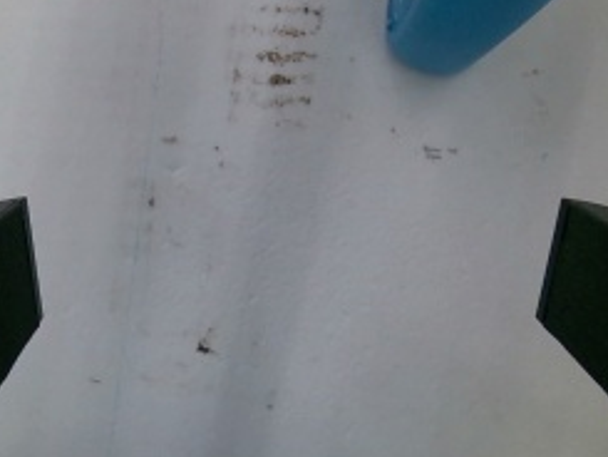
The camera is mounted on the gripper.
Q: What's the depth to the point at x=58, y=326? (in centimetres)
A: 26.0
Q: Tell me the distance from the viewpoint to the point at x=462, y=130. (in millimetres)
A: 263
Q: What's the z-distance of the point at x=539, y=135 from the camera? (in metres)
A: 0.264
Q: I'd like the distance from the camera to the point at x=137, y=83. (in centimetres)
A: 25.6
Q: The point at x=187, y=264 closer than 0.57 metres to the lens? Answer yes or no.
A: Yes.
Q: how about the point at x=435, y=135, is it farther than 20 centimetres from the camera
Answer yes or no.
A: Yes.
